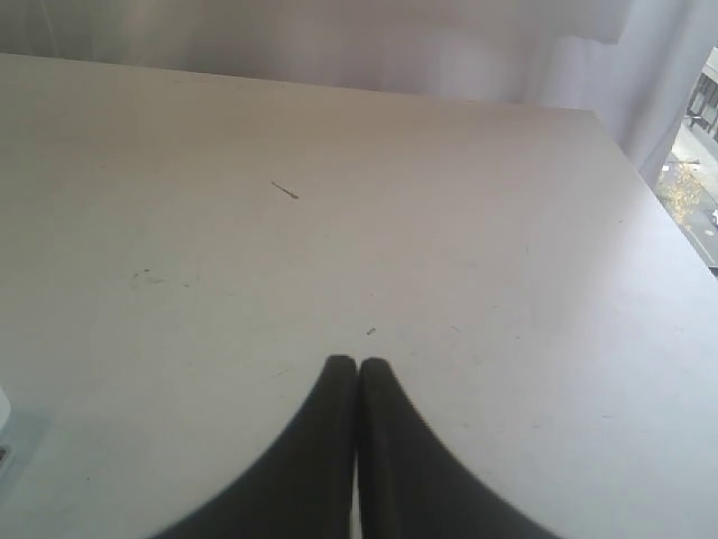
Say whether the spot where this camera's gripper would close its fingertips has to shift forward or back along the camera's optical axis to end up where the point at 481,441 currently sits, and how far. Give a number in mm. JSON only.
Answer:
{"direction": "forward", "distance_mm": 159}

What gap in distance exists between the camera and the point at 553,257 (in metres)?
0.408

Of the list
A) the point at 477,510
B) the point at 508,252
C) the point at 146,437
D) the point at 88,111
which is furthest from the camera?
the point at 88,111

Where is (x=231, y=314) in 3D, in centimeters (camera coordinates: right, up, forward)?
(-7.9, -4.4, 34.5)

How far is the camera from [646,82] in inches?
26.13

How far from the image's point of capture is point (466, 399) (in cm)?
30.0

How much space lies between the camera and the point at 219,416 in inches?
11.21

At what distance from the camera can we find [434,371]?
12.41 inches

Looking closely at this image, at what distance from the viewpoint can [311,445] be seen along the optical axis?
80 mm

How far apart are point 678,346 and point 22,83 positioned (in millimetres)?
685

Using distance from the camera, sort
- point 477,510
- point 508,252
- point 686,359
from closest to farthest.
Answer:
1. point 477,510
2. point 686,359
3. point 508,252

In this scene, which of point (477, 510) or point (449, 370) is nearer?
point (477, 510)

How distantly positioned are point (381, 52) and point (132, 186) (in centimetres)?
35.0

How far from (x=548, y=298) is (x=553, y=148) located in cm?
23.8

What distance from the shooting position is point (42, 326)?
0.330m

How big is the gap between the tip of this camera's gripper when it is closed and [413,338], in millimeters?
219

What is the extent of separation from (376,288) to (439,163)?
0.195 meters

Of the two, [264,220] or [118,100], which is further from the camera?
[118,100]

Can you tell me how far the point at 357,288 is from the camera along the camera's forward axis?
1.216ft

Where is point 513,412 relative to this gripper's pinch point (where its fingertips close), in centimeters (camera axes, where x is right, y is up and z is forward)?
(8.3, -5.8, 17.4)

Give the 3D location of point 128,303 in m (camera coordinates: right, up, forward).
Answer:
(-0.144, -0.038, 0.349)

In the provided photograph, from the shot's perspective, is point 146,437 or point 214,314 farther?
point 214,314

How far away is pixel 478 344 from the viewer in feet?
1.095

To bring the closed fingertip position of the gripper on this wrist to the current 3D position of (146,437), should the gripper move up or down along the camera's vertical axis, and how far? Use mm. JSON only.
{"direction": "down", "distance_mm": 63}

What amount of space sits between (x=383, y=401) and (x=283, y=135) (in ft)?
1.598

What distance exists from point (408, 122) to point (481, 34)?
15.4 centimetres

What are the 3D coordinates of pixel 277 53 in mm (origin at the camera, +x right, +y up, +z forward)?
(-98, 232, 677)
